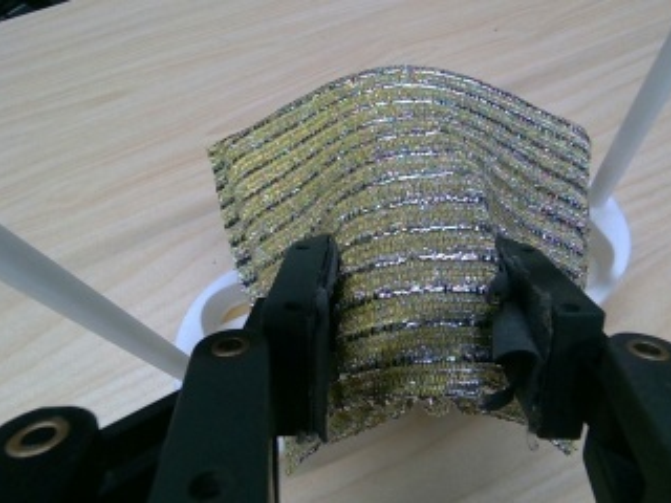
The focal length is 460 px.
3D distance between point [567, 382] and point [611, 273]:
9.5 centimetres
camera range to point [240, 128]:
24.3 centimetres
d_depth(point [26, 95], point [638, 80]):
5.7 centimetres
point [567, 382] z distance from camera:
7.4 centimetres
